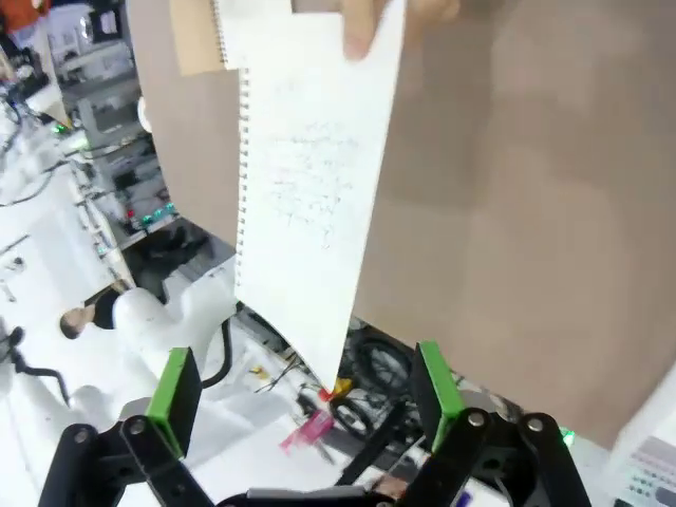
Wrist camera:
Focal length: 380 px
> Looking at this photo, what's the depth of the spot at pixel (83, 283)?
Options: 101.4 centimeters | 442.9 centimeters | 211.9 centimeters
211.9 centimeters
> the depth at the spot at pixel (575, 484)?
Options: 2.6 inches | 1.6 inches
2.6 inches
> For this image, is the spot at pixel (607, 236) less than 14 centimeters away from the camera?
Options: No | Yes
No
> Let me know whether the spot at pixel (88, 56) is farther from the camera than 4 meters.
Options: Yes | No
No
